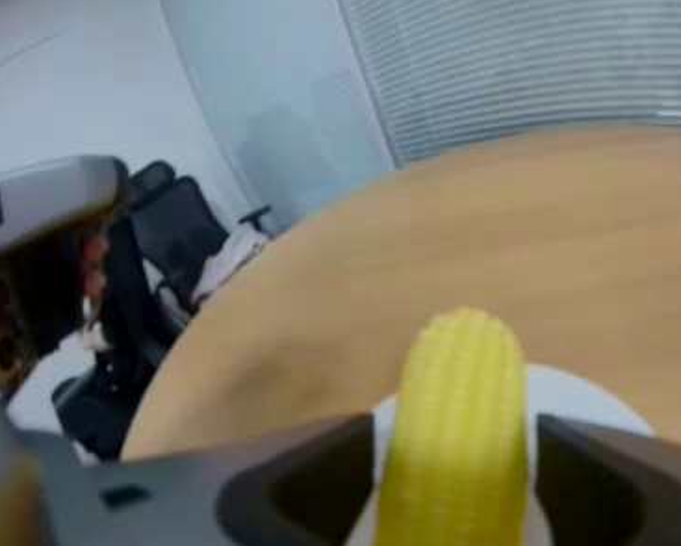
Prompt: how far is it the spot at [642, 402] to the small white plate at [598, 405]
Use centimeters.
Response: About 2.4 centimeters, straight-line.

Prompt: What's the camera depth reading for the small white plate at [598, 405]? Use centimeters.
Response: I'd say 7.5 centimeters.

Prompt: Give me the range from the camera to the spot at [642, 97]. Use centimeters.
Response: That's 30.2 centimeters.

